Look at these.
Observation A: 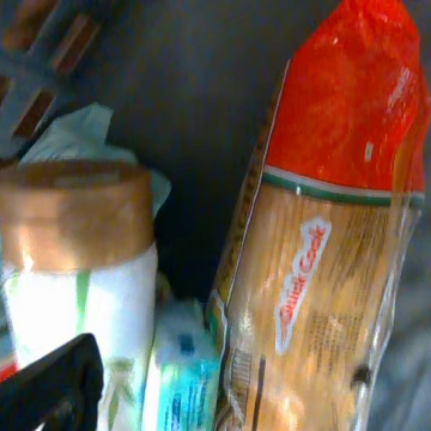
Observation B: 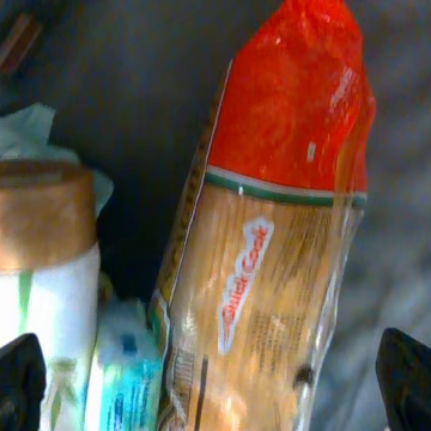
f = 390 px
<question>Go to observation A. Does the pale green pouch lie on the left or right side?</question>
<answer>left</answer>
